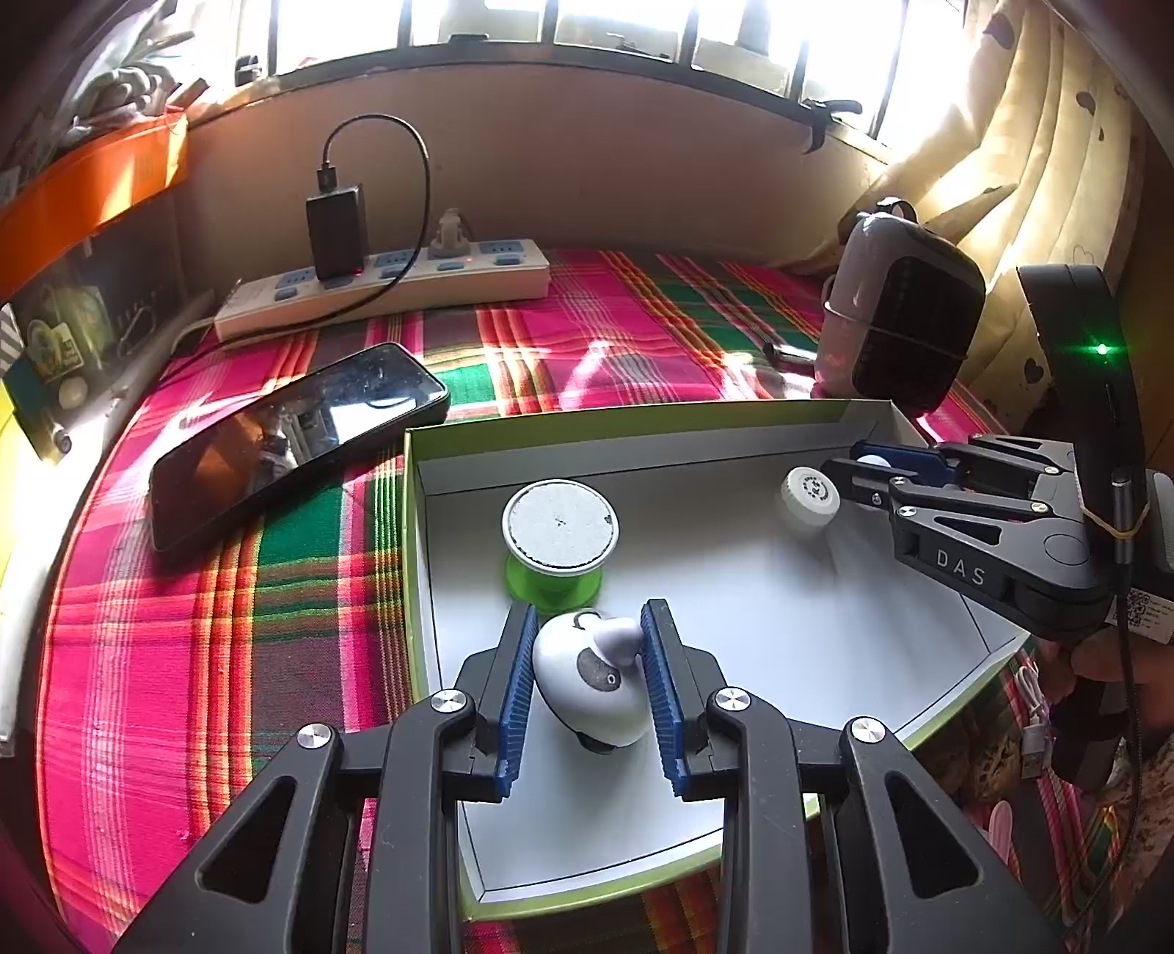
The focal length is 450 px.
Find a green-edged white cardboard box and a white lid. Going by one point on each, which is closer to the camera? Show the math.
Green-edged white cardboard box: pixel (825, 627), depth ≈ 15.3 cm
White lid: pixel (560, 528), depth ≈ 13.0 cm
Depths: 13.0 < 15.3
Closer: white lid
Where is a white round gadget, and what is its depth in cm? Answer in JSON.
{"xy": [808, 498], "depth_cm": 16.9}
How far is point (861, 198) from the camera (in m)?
0.364
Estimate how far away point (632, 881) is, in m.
0.070
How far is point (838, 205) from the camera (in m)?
0.408
